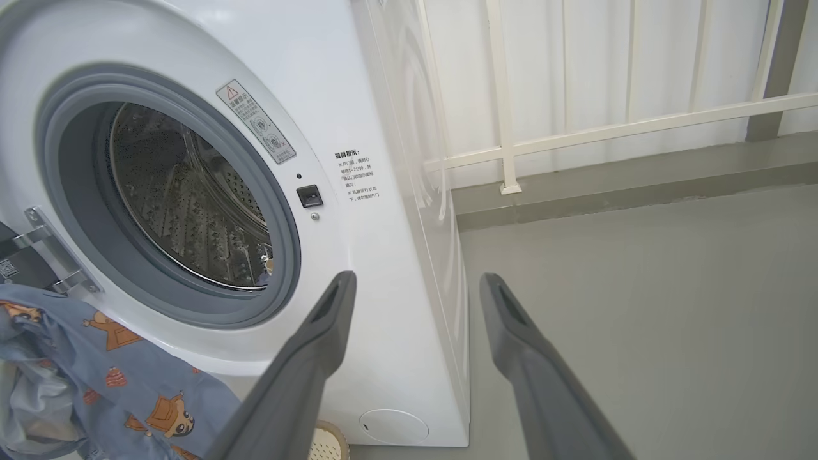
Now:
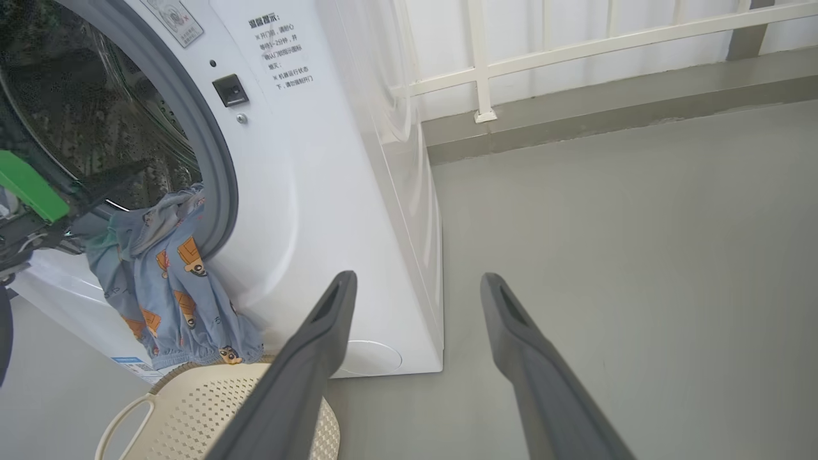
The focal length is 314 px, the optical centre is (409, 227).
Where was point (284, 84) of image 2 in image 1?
[355, 198]
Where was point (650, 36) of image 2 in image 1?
[668, 122]
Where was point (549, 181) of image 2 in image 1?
[574, 254]
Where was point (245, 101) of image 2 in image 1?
[320, 204]
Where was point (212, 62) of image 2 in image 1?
[298, 175]
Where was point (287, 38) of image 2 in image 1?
[363, 167]
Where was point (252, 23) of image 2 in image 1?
[337, 155]
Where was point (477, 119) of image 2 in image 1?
[502, 191]
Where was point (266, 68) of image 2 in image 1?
[343, 186]
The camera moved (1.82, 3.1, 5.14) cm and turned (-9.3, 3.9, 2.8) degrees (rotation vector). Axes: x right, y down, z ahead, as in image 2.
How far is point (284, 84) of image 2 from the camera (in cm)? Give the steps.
Same point in image 1: (355, 198)
Lens distortion: small
Without the rotation = (355, 198) rotated by (9.3, -3.9, -2.8) degrees = (328, 148)
Shift in y = 148 - 84 = 64 px
Pixels from centre = 148 - 227 = -79 px
Depth = (focal length * move down - pixels from centre * move ahead) / shift = (314 * 3.1 - (-79) * 5.14) / 64 = (973.4 - (-406.06)) / 64 = 1379.46 / 64 = 21.6 cm
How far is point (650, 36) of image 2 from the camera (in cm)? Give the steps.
Same point in image 1: (668, 122)
Lens distortion: too large to triangulate
Depth by eye ≈ 76.4 cm
